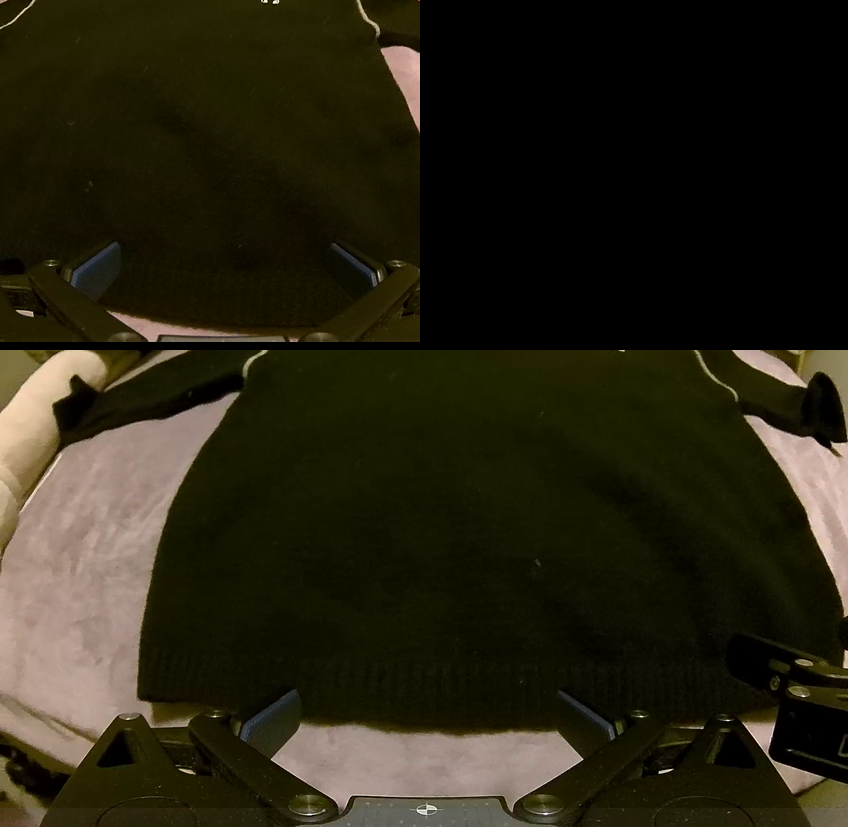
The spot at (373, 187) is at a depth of 252 millimeters.
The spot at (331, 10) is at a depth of 424 millimeters.
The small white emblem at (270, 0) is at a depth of 453 millimeters.
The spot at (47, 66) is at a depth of 381 millimeters.
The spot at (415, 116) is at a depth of 302 millimeters.
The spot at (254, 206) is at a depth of 253 millimeters.
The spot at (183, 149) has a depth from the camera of 285 millimeters.
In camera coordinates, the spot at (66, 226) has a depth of 254 millimeters.
